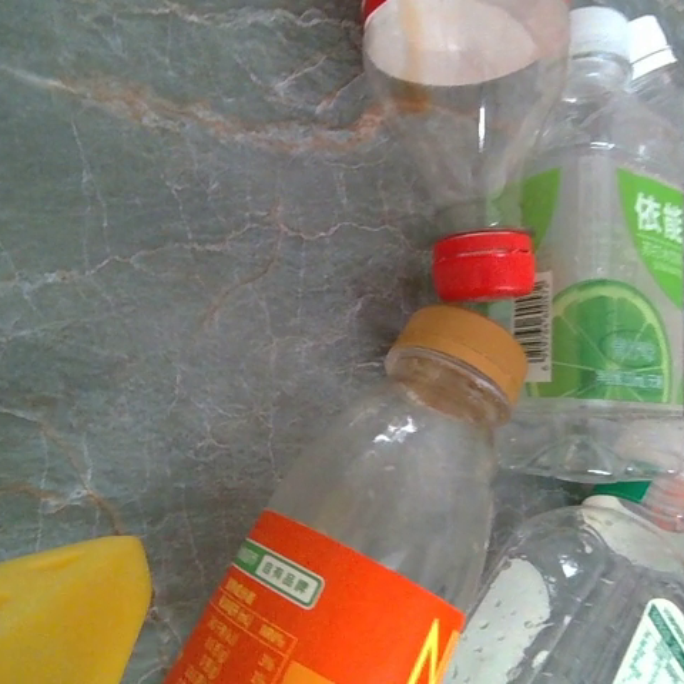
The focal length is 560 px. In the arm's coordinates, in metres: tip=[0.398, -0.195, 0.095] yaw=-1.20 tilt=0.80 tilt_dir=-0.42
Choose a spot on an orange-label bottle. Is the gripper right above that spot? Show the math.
Orange-label bottle: at (349, 570)
Going straight down, the gripper lands at: (325, 513)
Error right in the picture: about 0.001 m
Error up in the picture: about -0.010 m
Picture right, in the arm's axes = (cos(yaw), sin(yaw)) = (cos(-1.20), sin(-1.20)) = (0.362, -0.932)
Picture up, in the arm's axes = (-sin(yaw), cos(yaw)) = (0.932, 0.362)
Move = error right * picture right + error up * picture up = 0.001 * (0.362, -0.932) + (-0.010) * (0.932, 0.362) = (-0.009, -0.005) m
Target = tip + move = (0.398, -0.195) + (-0.009, -0.005) = (0.389, -0.200) m
Distance to move = sqrt((-0.009)^2 + (-0.005)^2) = 0.010 m
Lined up (within 0.02 m)? 0.010 < 0.02, so yes
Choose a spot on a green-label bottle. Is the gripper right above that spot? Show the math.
Green-label bottle: at (606, 314)
Going straight down, the gripper lands at: (325, 513)
Error right in the picture: about 0.084 m
Error up in the picture: about 0.048 m
Picture right, in the arm's axes = (cos(yaw), sin(yaw)) = (cos(-1.20), sin(-1.20)) = (0.362, -0.932)
Picture up, in the arm's axes = (-sin(yaw), cos(yaw)) = (0.932, 0.362)
Move = error right * picture right + error up * picture up = 0.084 * (0.362, -0.932) + 0.048 * (0.932, 0.362) = (0.075, -0.061) m
Target = tip + move = (0.398, -0.195) + (0.075, -0.061) = (0.473, -0.256) m
Distance to move = sqrt(0.075^2 + (-0.061)^2) = 0.097 m
Lined up (within 0.02 m)? 0.097 >= 0.02, so no
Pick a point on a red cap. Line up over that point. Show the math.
Red cap: at (485, 264)
Going straight down, the gripper lands at: (325, 513)
Error right in the picture: about 0.050 m
Error up in the picture: about 0.061 m
Picture right, in the arm's axes = (cos(yaw), sin(yaw)) = (cos(-1.20), sin(-1.20)) = (0.362, -0.932)
Picture up, in the arm's axes = (-sin(yaw), cos(yaw)) = (0.932, 0.362)
Move = error right * picture right + error up * picture up = 0.050 * (0.362, -0.932) + 0.061 * (0.932, 0.362) = (0.075, -0.025) m
Target = tip + move = (0.398, -0.195) + (0.075, -0.025) = (0.473, -0.220) m
Distance to move = sqrt(0.075^2 + (-0.025)^2) = 0.079 m
Lined up already (within 0.02 m)? 0.079 >= 0.02, so no
